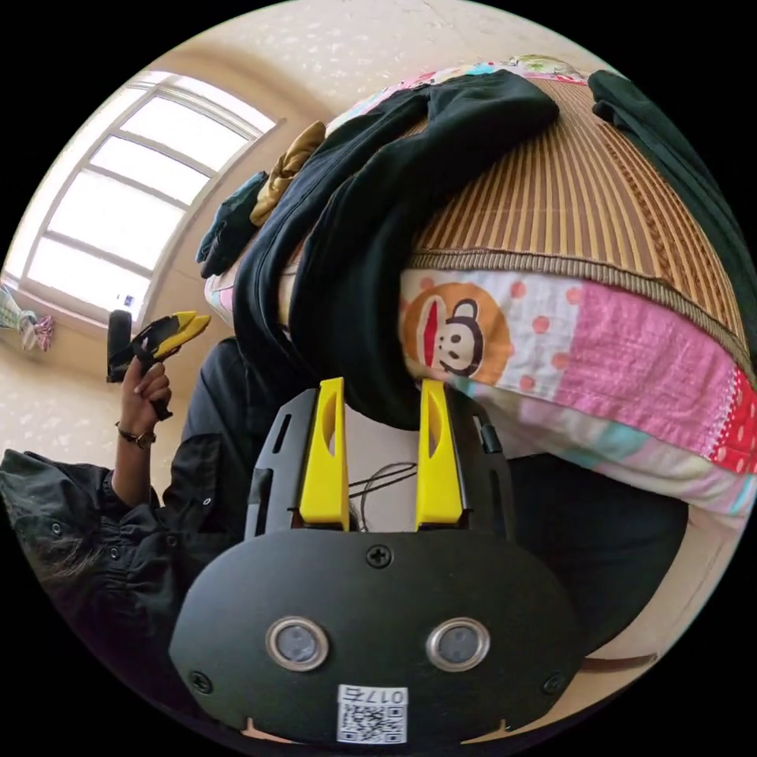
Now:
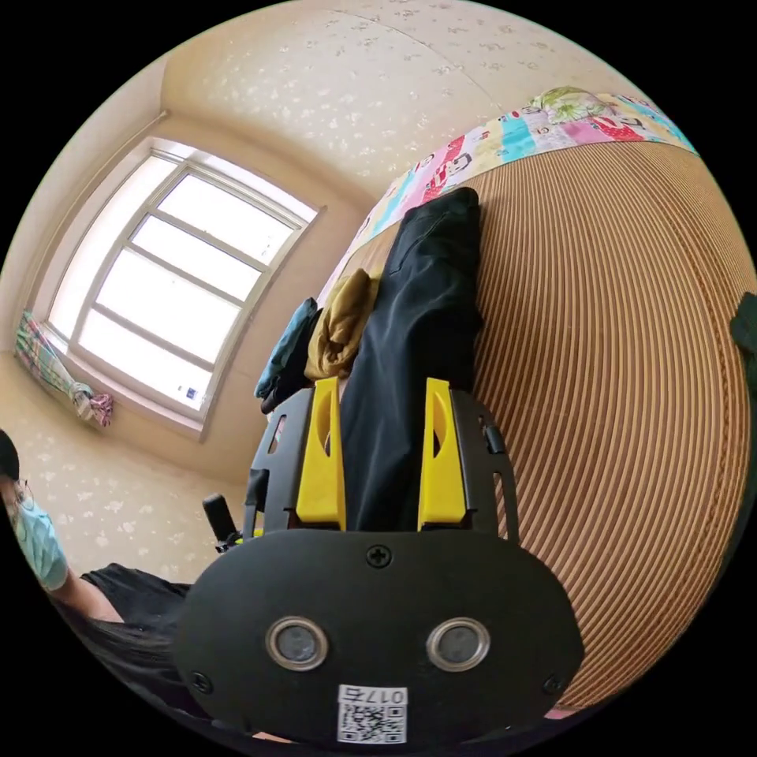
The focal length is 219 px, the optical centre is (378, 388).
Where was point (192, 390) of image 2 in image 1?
[129, 297]
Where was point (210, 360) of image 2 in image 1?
[151, 268]
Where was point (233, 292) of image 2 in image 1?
[180, 197]
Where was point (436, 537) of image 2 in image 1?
on the gripper
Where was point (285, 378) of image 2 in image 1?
[231, 222]
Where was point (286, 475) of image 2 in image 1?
on the gripper
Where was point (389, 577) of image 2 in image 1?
on the gripper
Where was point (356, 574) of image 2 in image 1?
on the gripper
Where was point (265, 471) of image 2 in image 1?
on the gripper
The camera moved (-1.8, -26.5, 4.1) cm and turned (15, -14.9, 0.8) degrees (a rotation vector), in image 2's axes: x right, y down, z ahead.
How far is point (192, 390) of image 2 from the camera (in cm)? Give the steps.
In image 1: (129, 297)
Lens distortion: too large to triangulate
Depth by eye ~ 108.9 cm
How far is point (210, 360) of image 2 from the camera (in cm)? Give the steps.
In image 1: (151, 268)
Lens distortion: too large to triangulate
Depth by eye ~ 118.1 cm
